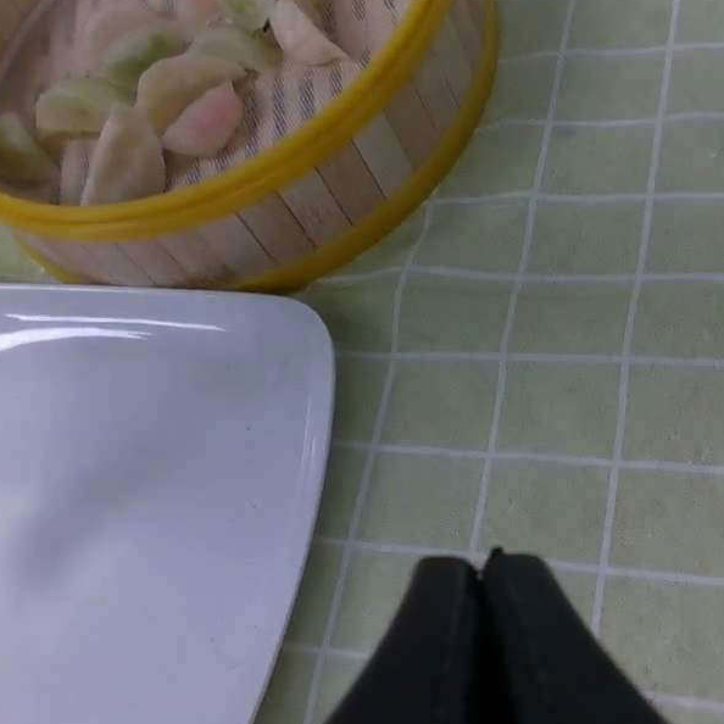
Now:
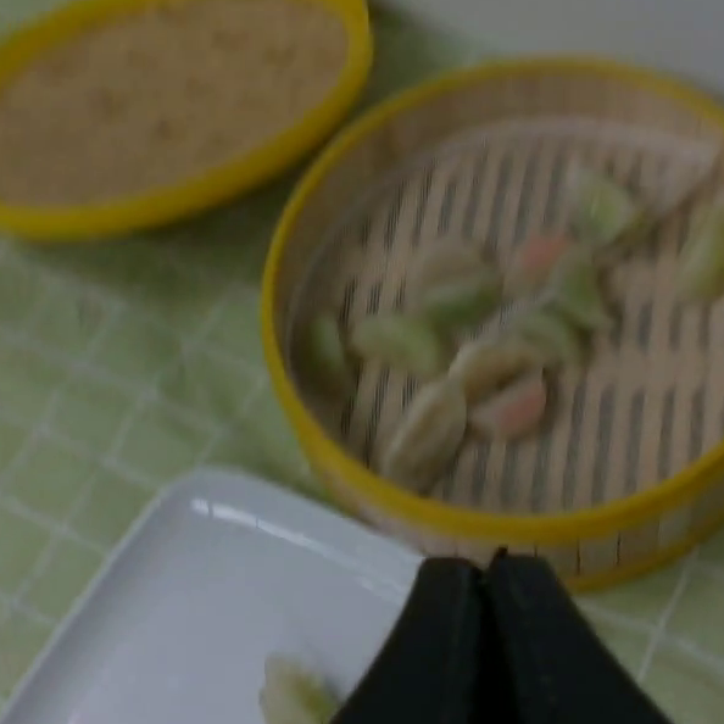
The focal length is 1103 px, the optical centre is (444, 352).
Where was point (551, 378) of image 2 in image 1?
[244, 87]
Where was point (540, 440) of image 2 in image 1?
[248, 142]
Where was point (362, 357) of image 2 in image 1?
[58, 141]
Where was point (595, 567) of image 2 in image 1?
[326, 231]
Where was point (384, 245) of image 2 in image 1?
[66, 45]
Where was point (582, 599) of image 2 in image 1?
[333, 278]
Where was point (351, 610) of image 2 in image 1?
[110, 375]
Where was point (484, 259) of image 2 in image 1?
[160, 15]
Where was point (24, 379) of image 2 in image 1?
out of view
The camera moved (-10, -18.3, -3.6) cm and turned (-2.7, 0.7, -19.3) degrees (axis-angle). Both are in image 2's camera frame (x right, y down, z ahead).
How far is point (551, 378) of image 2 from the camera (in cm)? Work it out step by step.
In image 1: (244, 87)
Lens distortion: small
With the camera's turn undone = (244, 87) rotated by (2.7, -0.7, 19.3) degrees = (337, -23)
Parallax in y = -23 − 378 = -401 px
Pixels from centre = -23 − 352 = -375 px
Depth = (focal length × move down − pixels from centre × move ahead) ÷ parallax = (1103 × (-18.3) − (-375) × (-3.6)) ÷ (-401) = (-20184.9 − 1350) ÷ (-401) = -21534.9 ÷ (-401) = 53.7 cm
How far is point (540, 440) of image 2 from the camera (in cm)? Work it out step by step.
In image 1: (248, 142)
Lens distortion: small
With the camera's turn undone = (248, 142) rotated by (2.7, -0.7, 19.3) degrees = (322, 32)
Parallax in y = 32 − 440 = -408 px
Pixels from centre = 32 − 352 = -320 px
Depth = (focal length × move down − pixels from centre × move ahead) ÷ parallax = (1103 × (-18.3) − (-320) × (-3.6)) ÷ (-408) = (-20184.9 − 1152) ÷ (-408) = -21336.9 ÷ (-408) = 52.3 cm
